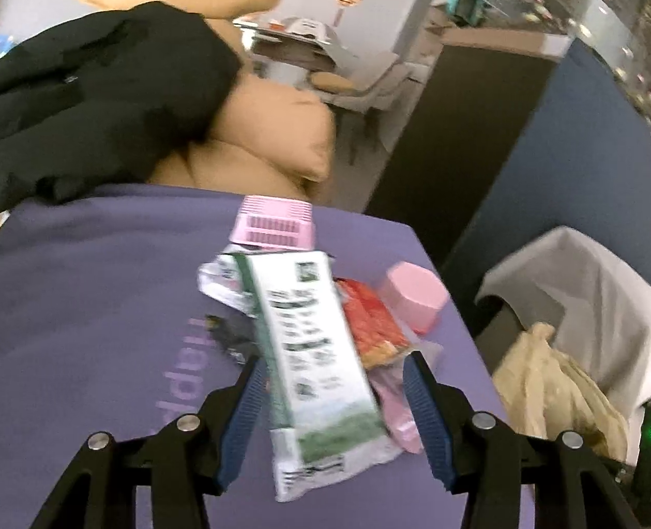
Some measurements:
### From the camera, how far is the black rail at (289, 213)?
No black rail visible

### how far away is the green-and-white wrapper at (313, 364) from the surface at (211, 163)
About 448mm

### Could you work out the distance between the surface at (411, 523) and the surface at (126, 396)?
About 198mm

### The surface at (351, 64) is how far from the camera?
About 2052mm

